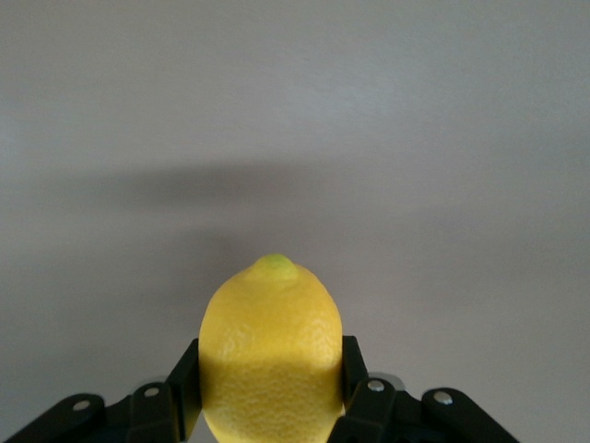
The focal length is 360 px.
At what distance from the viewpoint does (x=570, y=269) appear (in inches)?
12.04

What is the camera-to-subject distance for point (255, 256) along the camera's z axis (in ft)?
0.962

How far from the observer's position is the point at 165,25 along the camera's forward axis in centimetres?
25.0

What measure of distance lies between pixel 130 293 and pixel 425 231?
0.251 m

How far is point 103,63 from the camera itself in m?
0.255

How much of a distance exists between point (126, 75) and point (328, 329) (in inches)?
9.13

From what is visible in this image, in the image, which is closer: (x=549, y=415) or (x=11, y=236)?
(x=11, y=236)

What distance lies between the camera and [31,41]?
9.84 inches

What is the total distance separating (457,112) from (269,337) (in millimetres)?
229

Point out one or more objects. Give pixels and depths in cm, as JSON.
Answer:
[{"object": "lemon", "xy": [271, 355], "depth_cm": 13.6}]

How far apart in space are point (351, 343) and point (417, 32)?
227 mm

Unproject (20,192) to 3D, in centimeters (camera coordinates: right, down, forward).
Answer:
(-21.5, -2.4, 27.4)

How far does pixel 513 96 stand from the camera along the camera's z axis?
0.270 m

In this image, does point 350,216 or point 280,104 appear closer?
point 280,104

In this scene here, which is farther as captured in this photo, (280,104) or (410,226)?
(410,226)

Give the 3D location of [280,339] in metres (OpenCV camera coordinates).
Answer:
(-0.006, 0.045, 0.138)

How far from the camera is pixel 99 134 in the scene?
0.874 feet

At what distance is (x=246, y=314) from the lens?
5.66 inches
